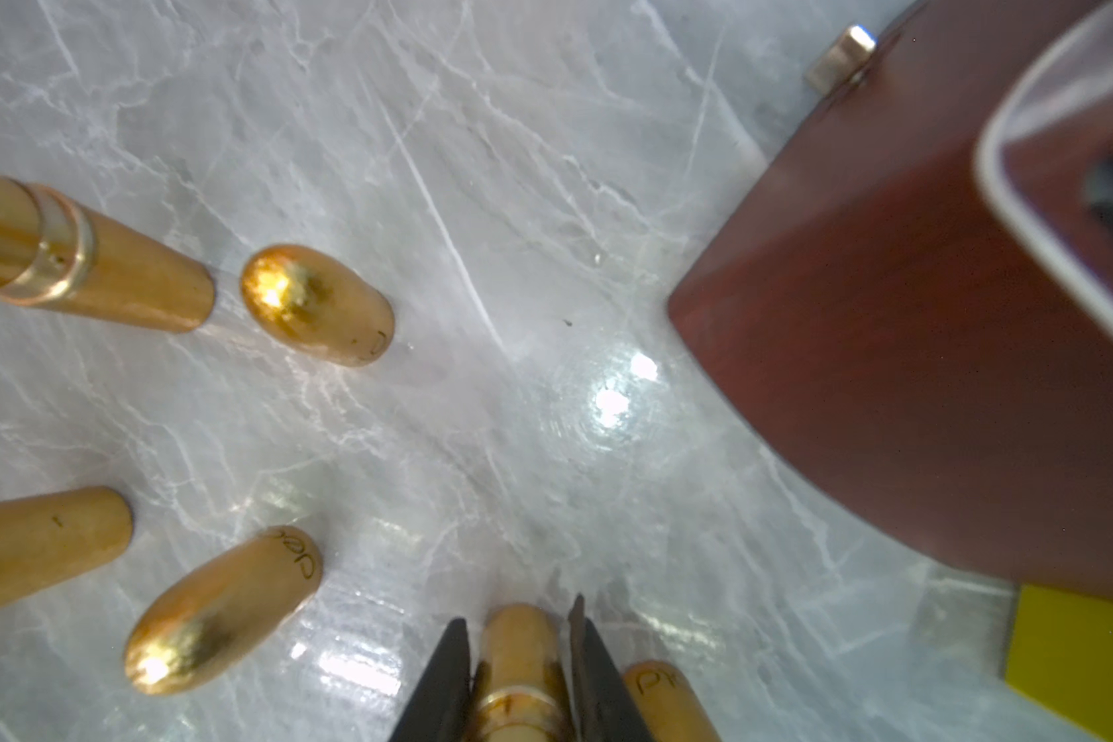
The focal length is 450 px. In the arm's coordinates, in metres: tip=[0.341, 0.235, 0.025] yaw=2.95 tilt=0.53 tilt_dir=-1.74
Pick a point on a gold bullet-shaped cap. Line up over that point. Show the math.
Gold bullet-shaped cap: pixel (210, 619)
Where the gripper would land: (524, 642)
Offset right in the image ≈ -0.053 m
Offset up in the image ≈ 0.012 m
Image right, in the arm's axes = (cos(yaw), sin(yaw)) = (cos(2.95), sin(2.95)) = (-0.982, 0.190)
Image up, in the arm's axes = (-sin(yaw), cos(yaw)) = (-0.190, -0.982)
Move = offset right × image right + offset up × image up = -0.053 × (-0.982, 0.190) + 0.012 × (-0.190, -0.982) = (0.050, -0.022) m
Goal = tip + move = (0.341, 0.235) + (0.050, -0.022) = (0.391, 0.213) m
Distance to move = √(0.050² + (-0.022)²) = 0.055 m
Lined up before the move (within 0.02 m)? 0.055 ≥ 0.02, so no
